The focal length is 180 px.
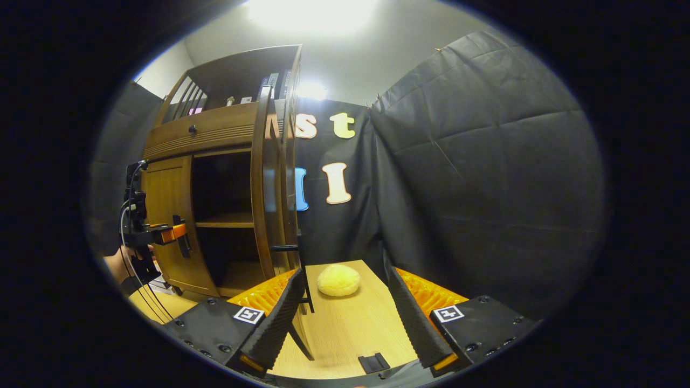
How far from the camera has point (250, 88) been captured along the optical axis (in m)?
0.567

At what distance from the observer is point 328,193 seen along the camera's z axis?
1.110m

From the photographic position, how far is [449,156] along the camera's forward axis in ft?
1.952

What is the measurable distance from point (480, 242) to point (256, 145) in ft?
2.347

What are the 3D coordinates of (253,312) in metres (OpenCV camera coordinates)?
(-0.050, 0.070, 0.063)

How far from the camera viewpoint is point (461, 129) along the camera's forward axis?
0.510 m

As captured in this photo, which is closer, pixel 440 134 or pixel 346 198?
pixel 440 134

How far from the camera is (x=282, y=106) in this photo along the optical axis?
36.6cm

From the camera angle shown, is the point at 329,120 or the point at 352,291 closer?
the point at 352,291

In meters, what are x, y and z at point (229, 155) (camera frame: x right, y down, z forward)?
(-0.301, -0.125, 0.360)

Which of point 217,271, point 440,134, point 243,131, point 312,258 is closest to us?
point 243,131

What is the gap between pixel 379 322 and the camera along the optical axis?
1.179ft

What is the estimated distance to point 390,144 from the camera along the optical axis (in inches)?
40.02

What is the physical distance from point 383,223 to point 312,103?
45.34 inches

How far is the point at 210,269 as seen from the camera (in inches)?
16.72

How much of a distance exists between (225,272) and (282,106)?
66.5 centimetres

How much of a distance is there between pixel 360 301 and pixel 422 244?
0.447m

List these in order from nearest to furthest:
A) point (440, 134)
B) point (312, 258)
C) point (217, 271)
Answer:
point (217, 271) < point (440, 134) < point (312, 258)

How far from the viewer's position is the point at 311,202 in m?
1.078

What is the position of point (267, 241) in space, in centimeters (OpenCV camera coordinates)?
(-6.9, 4.3, 13.6)

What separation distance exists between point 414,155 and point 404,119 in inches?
11.24

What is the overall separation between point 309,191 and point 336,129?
0.578 meters
